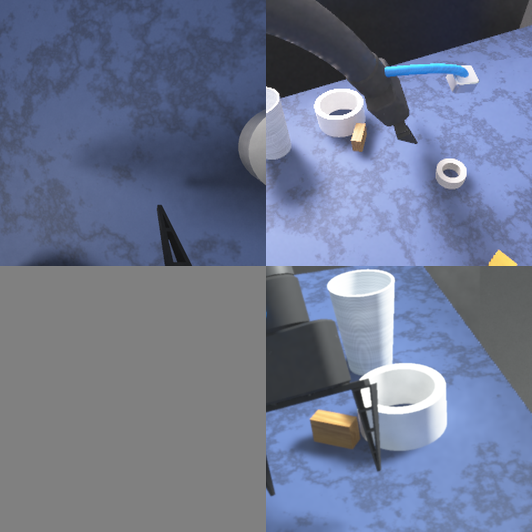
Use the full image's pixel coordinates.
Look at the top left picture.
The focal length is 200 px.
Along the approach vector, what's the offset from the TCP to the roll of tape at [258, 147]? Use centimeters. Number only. 0.7
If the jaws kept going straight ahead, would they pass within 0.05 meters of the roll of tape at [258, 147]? nope
